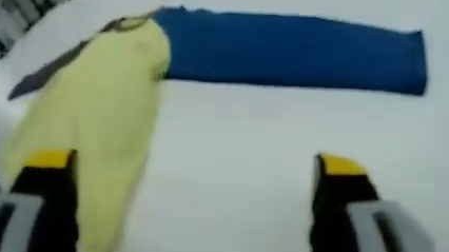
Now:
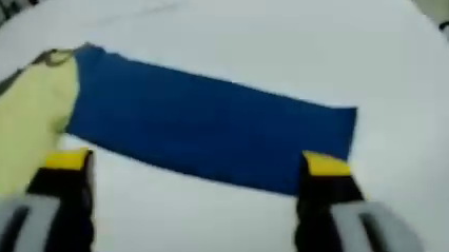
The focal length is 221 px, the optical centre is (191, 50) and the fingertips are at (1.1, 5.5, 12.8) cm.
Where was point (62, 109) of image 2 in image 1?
[158, 57]
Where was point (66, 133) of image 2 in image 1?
[166, 79]
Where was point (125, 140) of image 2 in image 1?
[239, 71]
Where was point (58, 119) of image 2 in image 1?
[156, 65]
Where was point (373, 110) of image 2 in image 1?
[437, 36]
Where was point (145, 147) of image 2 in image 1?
[258, 73]
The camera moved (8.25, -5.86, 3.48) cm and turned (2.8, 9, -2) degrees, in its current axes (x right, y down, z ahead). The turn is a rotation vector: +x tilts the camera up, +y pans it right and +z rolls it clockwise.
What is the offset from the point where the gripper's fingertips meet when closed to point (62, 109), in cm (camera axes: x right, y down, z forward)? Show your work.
Match in image 1: (158, 57)
Lens distortion: too large to triangulate
Estimated depth ~ 26.9 cm
Right of the camera ~ -18.4 cm
Down from the camera ~ 8.4 cm
From the fingertips = (right, down, depth) - fingertips = (-18.4, 8.4, 26.9) - (1.1, 5.5, 12.8) = (-19.5, 2.9, 14.1) cm
If I closed now, would that point be between the fingertips? no
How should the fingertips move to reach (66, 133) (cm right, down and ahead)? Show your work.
Match in image 1: (166, 79)
Lens distortion: too large to triangulate
Estimated depth ~ 23.7 cm
Right of the camera ~ -16.0 cm
Down from the camera ~ 10.6 cm
From the fingertips = (right, down, depth) - fingertips = (-16.0, 10.6, 23.7) - (1.1, 5.5, 12.8) = (-17.1, 5.1, 10.9) cm
If I closed now, would that point be between the fingertips? no
